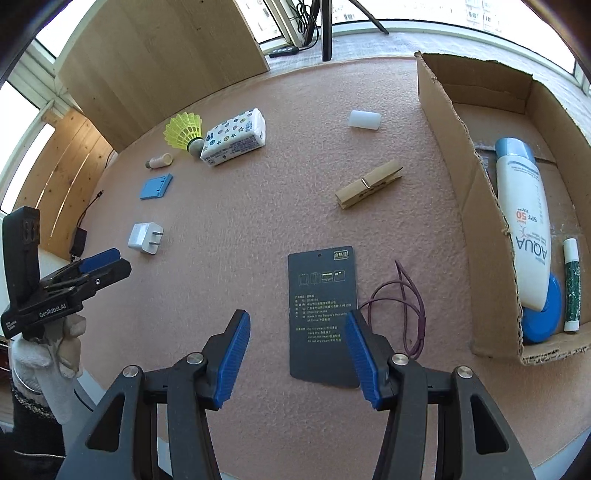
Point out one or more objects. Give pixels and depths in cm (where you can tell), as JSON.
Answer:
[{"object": "white cap", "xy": [364, 120], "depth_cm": 18.5}, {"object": "cardboard box", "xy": [458, 155], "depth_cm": 11.5}, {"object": "wooden clothespin", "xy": [368, 184], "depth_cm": 15.9}, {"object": "dark card tag", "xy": [324, 312], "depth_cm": 15.3}, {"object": "blue disc", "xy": [547, 318]}, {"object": "white sunscreen bottle", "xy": [525, 225]}]

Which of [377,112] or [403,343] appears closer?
[403,343]

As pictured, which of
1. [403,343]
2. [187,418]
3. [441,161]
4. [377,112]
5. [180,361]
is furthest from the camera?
[377,112]

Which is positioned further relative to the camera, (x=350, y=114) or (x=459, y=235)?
(x=350, y=114)

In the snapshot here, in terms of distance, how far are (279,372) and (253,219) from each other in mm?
131

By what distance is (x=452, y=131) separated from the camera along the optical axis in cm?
11.2

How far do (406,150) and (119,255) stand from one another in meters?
0.334

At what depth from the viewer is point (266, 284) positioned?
17.6 cm

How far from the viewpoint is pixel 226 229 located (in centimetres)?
20.8

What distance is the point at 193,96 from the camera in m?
0.364

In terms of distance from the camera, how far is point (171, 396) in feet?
0.177

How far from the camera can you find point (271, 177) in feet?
0.691

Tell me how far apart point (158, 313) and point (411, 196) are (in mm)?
268

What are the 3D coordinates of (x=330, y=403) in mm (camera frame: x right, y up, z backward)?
(22, -99, -130)

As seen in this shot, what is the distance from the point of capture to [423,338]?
4.88 inches

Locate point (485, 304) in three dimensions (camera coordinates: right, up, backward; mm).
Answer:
(108, -27, -95)

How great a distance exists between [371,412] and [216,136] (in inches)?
11.87

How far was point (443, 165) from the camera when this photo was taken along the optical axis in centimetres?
15.4
